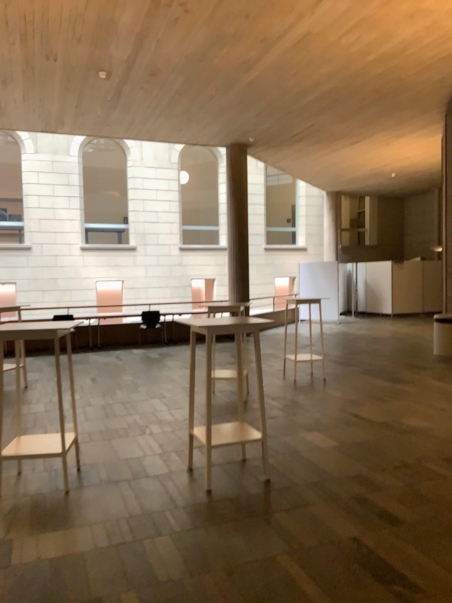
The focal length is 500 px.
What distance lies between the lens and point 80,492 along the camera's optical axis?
3.51m

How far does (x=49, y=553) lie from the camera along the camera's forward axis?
274 centimetres

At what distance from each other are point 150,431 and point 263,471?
1444 millimetres

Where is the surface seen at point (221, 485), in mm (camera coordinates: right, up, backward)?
(-40, -1326, -3580)

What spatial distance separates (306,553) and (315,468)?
1.22 meters

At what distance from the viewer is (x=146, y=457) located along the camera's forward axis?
4176 mm

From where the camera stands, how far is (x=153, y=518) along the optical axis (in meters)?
3.12

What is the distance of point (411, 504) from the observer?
3285mm

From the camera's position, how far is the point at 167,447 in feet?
14.4

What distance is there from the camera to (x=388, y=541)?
281 cm

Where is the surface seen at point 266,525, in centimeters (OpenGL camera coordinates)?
(23, -135, -300)

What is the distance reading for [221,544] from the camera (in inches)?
110

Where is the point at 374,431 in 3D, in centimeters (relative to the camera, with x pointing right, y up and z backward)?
(139, -124, -473)

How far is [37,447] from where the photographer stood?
363cm
